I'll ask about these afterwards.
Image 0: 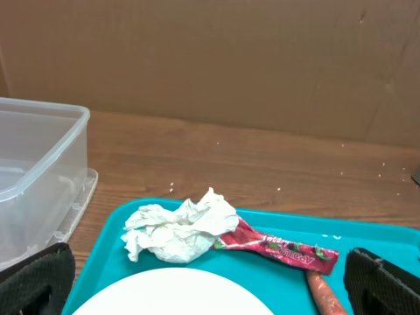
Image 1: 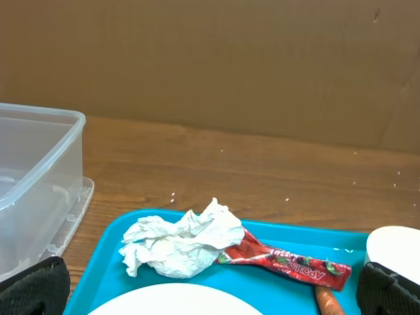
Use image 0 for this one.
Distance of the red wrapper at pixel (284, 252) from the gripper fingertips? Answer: 21.7 cm
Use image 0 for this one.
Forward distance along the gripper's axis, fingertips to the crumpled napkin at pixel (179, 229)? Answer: 14.7 cm
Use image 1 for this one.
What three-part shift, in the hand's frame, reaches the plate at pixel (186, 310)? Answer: 2.3 cm to the left, 14.1 cm down, 9.8 cm forward
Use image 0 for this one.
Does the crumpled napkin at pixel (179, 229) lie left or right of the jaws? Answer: left
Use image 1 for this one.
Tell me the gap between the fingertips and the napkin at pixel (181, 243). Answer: 18.7 cm
